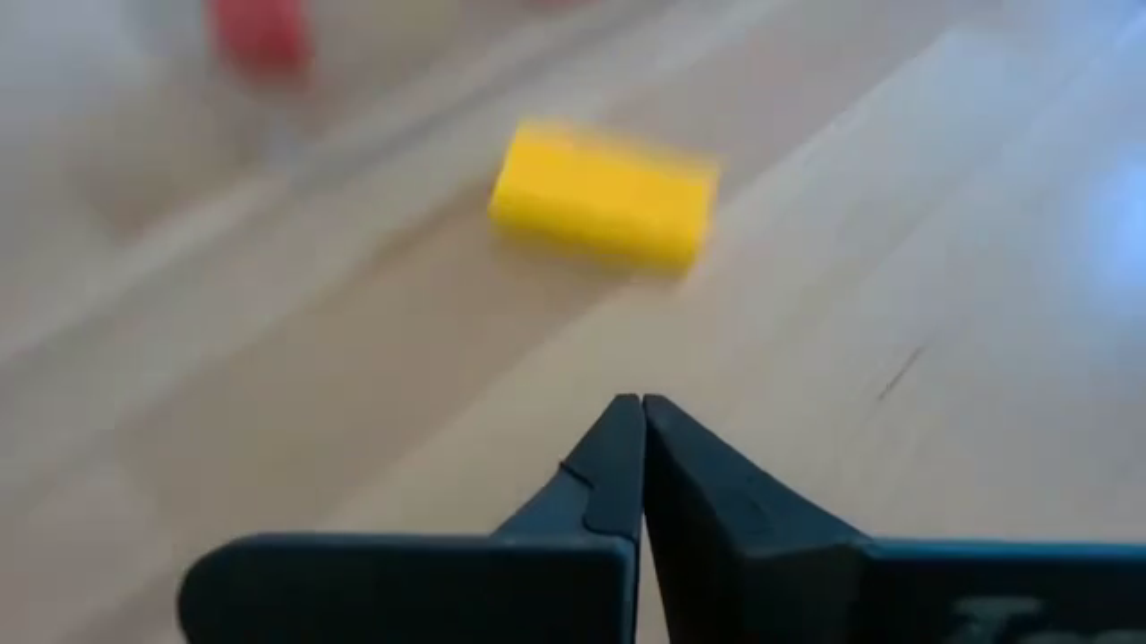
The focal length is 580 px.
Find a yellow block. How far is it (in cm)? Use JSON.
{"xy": [598, 190], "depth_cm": 16.9}
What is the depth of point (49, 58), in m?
0.173
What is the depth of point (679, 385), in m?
0.166
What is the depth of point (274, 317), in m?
0.155
